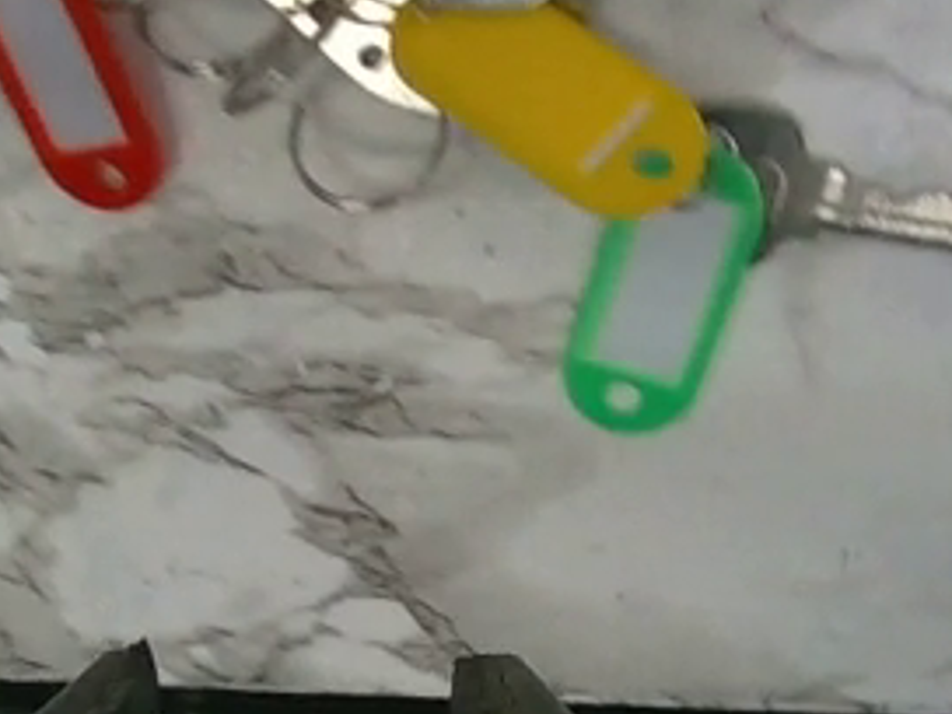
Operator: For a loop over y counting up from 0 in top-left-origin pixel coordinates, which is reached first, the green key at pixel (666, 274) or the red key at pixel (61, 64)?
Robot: the red key
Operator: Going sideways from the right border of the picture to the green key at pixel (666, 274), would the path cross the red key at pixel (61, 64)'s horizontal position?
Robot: no
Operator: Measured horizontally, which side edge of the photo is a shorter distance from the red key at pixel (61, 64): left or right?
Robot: left
